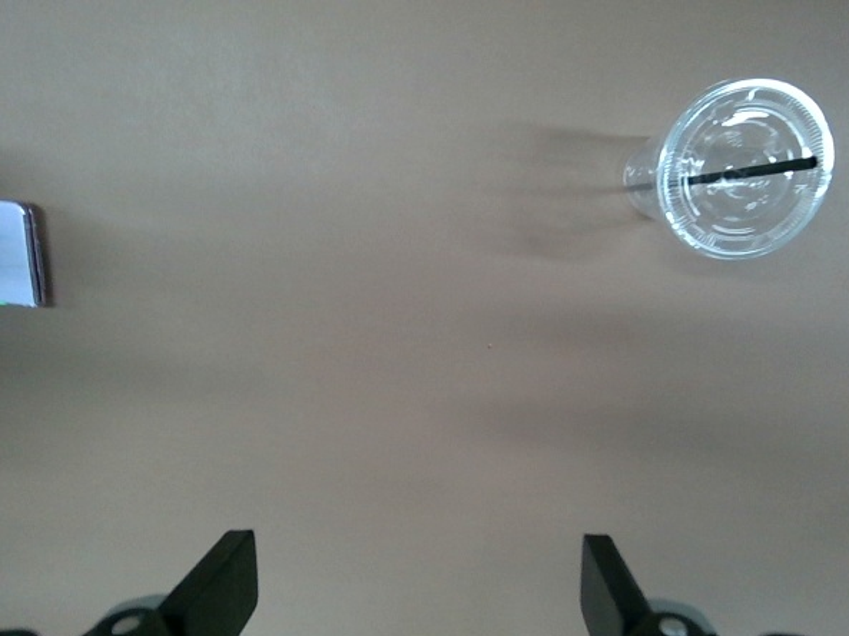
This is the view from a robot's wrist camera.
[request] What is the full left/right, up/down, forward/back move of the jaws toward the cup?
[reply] Should be 0.169 meters to the right, 0.137 meters up and 0.166 meters forward.
